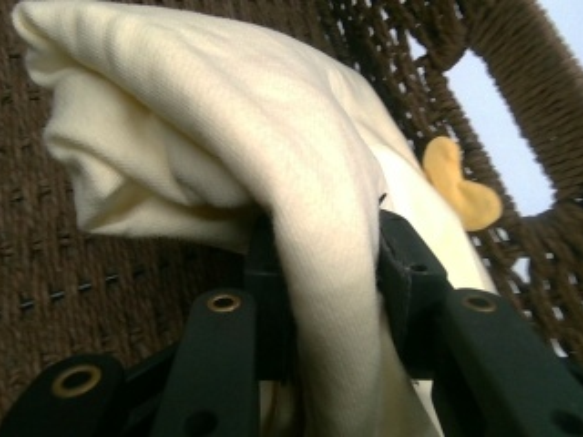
Please tell me the depth of point (159, 166) as seen from the camera. I need it in millimeters. Roughly is fine. Digits only.
85
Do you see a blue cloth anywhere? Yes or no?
No.
Distance of the cloth located at (266, 173) relative to point (108, 303), in millimeters? Roughly is fine. Digits only.
131
